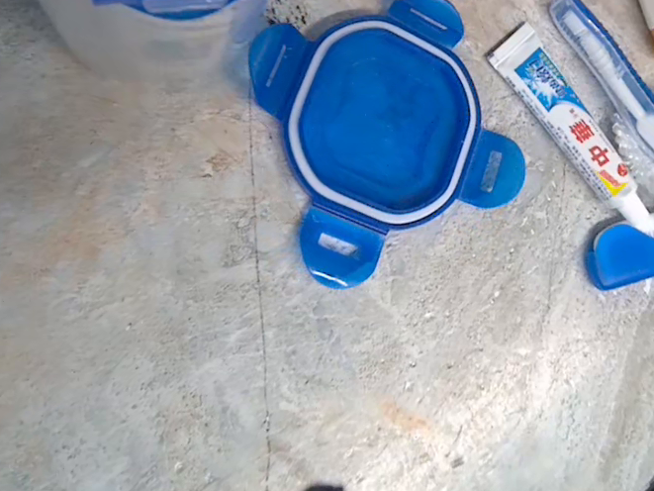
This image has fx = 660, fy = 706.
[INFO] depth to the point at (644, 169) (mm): 302
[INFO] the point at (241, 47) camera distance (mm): 276
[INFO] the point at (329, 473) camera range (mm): 286
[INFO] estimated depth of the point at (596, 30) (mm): 304
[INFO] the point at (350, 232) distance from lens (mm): 281
